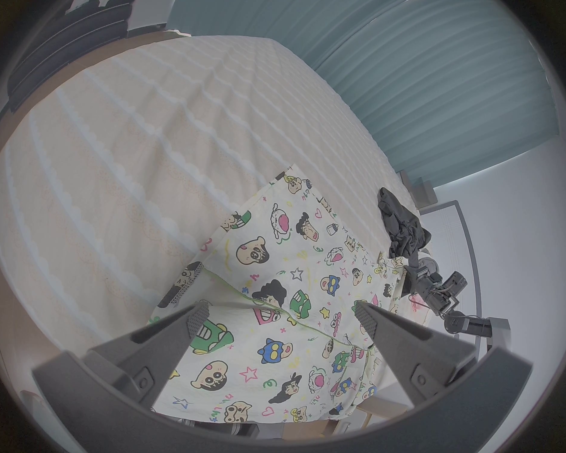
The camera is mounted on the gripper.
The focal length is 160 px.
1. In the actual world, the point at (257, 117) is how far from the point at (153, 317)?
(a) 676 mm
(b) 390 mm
b
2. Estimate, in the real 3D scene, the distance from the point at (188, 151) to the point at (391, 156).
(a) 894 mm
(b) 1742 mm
b
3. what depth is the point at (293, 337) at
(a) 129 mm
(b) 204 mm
b
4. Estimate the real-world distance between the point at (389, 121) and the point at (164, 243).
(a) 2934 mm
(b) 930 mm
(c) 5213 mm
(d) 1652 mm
d
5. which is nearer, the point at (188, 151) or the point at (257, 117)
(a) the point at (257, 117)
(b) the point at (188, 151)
b
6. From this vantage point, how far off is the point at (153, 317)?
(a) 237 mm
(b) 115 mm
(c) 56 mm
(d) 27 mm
b
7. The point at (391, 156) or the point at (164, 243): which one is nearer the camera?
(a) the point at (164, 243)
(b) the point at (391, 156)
a
